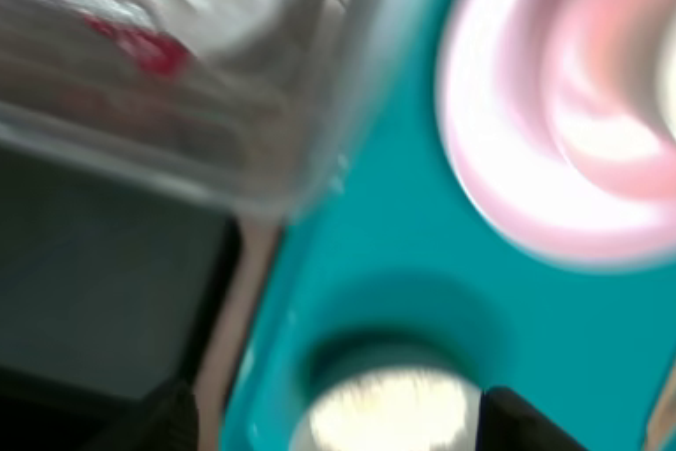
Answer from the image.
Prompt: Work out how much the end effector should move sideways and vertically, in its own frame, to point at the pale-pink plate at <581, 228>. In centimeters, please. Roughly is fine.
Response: right: 13 and down: 7

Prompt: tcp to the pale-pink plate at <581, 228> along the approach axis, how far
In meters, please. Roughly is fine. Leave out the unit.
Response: 0.20

